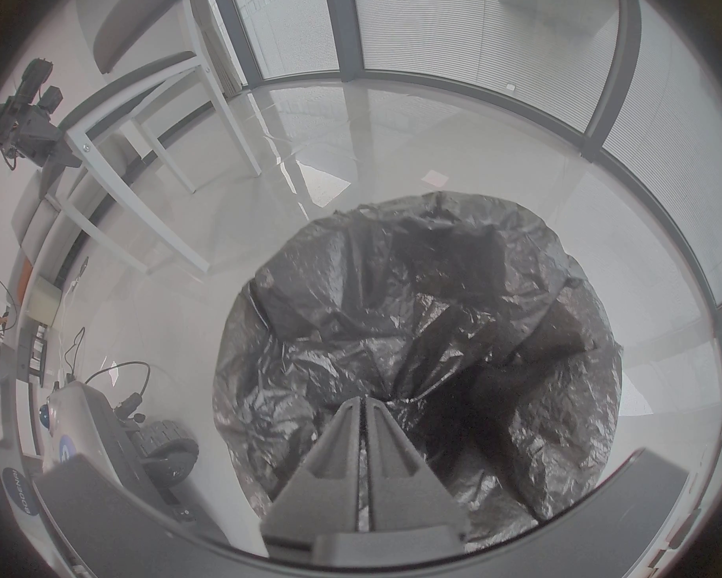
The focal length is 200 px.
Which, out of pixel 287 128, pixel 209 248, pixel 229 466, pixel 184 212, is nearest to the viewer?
pixel 229 466

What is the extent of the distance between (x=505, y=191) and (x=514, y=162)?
183 millimetres

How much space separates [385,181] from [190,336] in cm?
59.3

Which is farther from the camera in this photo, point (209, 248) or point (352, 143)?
point (352, 143)

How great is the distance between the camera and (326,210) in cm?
46.1

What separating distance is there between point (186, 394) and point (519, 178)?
38.78 inches

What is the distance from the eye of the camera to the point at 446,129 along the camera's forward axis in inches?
23.11

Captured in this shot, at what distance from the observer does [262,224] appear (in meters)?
0.47

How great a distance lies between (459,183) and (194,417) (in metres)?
0.80

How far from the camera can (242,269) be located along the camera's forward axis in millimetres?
420

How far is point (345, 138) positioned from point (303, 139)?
0.17 m

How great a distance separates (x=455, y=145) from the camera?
537 mm

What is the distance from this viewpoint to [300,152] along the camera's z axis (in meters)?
0.60

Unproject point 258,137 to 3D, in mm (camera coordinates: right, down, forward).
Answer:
(-466, -698, 744)

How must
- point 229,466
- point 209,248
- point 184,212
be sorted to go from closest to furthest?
1. point 229,466
2. point 209,248
3. point 184,212

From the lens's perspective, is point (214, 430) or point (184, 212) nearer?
point (214, 430)

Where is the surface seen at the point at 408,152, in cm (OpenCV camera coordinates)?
(14.1, -40.6, 53.4)

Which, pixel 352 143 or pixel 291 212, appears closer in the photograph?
pixel 291 212

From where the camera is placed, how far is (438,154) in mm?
517

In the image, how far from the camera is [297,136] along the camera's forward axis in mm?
668

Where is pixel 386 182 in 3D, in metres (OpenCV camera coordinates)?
(0.064, -0.267, 0.480)

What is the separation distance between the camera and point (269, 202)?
0.51m

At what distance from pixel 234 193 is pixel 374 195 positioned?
0.46 meters
